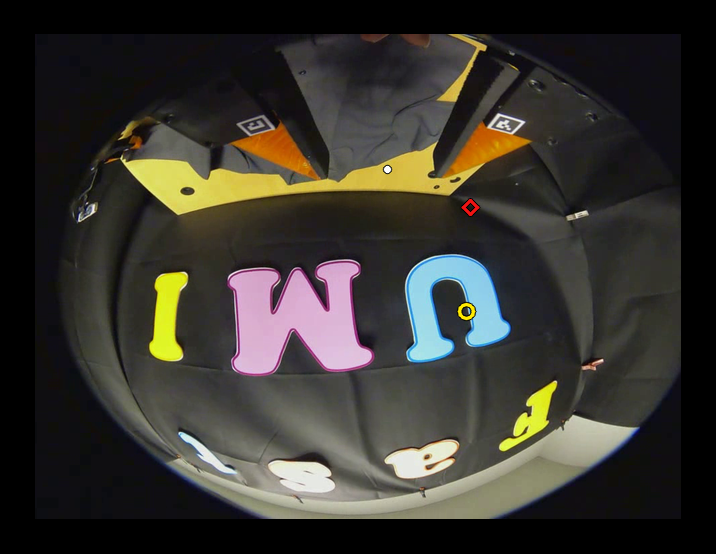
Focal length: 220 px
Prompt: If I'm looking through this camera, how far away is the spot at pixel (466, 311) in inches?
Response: 21.0 inches

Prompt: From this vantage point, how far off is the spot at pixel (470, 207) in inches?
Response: 28.6 inches

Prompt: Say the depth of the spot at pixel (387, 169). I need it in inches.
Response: 23.7 inches

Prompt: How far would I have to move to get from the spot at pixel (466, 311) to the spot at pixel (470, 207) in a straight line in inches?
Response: 19.1 inches

